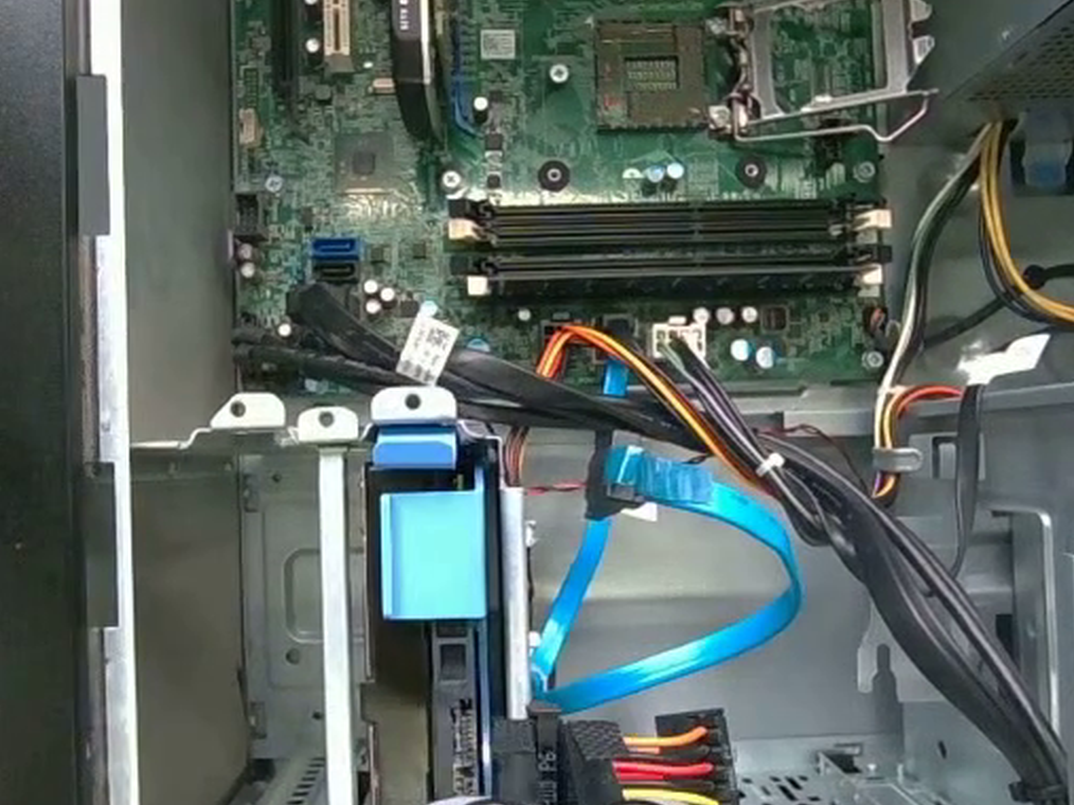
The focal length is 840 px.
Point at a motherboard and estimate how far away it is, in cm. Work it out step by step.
Position in the image: (475, 136)
Opposite edges: (236, 153), (878, 153)
Apparent size = 878 − 236 = 642 px
True size ≈ 24.3 cm
Depth = focal length × true size / apparent size = 840 × 24.3 / 642 = 31.8 cm
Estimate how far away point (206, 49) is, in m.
0.290
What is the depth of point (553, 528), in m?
0.328
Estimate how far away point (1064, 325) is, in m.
0.282
